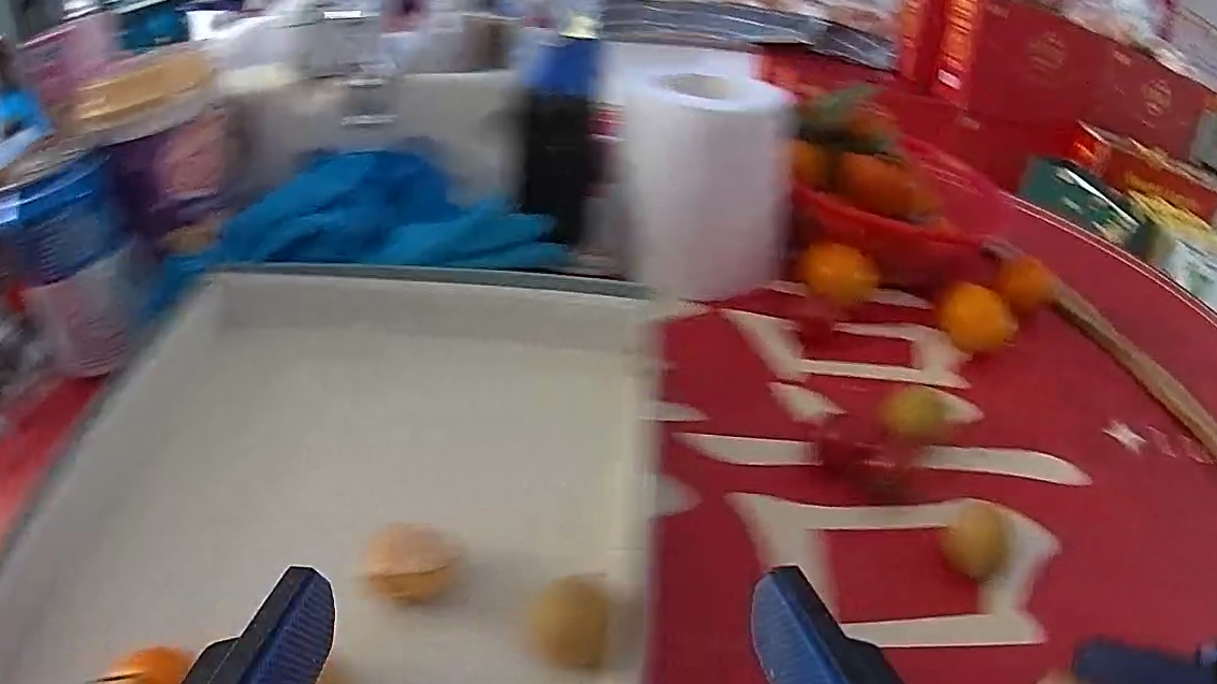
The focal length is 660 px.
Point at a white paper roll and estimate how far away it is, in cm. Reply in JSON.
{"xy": [704, 180], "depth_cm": 27.4}
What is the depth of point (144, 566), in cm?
20.1
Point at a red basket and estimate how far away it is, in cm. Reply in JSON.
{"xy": [880, 223], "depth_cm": 27.7}
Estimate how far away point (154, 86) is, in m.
0.244
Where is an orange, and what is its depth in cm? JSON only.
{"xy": [148, 670], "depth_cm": 14.5}
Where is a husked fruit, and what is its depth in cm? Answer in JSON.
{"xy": [408, 562], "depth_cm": 18.4}
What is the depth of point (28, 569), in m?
0.174
